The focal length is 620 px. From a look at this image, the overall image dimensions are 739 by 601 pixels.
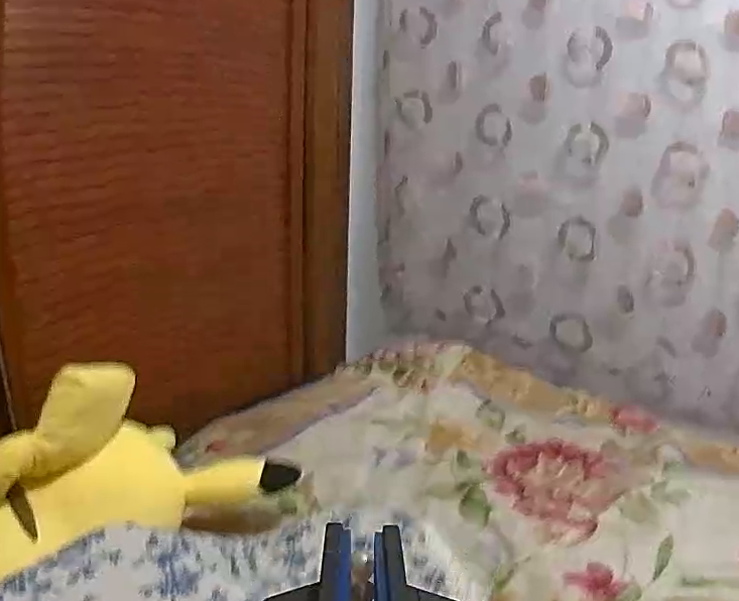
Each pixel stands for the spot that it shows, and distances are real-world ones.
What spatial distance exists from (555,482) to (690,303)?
1063 mm

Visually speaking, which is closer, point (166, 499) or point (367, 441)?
point (166, 499)

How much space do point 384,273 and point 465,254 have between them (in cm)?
35.8

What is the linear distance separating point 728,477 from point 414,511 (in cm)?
64.9

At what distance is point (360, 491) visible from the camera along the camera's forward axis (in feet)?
3.219

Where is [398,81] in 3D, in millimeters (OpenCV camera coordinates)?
(108, -818, 2212)

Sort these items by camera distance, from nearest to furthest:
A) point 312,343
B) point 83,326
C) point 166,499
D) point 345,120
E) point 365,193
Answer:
point 166,499
point 83,326
point 312,343
point 345,120
point 365,193

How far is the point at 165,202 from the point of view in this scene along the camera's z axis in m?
1.068

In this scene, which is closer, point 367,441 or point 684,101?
point 367,441

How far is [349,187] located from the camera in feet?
7.486

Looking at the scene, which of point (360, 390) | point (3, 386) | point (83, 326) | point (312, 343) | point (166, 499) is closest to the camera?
point (166, 499)

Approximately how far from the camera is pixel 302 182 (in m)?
1.352

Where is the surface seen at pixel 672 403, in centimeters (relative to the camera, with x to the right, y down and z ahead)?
(101.4, 31.7, 188.0)

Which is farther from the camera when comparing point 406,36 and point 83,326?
point 406,36

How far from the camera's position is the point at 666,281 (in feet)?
6.004

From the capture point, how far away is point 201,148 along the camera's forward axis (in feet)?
3.663

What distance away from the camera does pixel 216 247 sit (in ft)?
3.926

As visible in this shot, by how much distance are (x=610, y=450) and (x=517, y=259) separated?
3.414ft

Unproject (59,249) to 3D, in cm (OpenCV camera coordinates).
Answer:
(-48.5, -9.3, 89.6)

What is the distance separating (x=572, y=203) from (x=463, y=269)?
1.550 feet

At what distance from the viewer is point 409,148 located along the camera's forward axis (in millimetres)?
2245

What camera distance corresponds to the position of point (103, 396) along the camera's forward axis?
27.20 inches

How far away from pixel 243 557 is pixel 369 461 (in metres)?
0.617
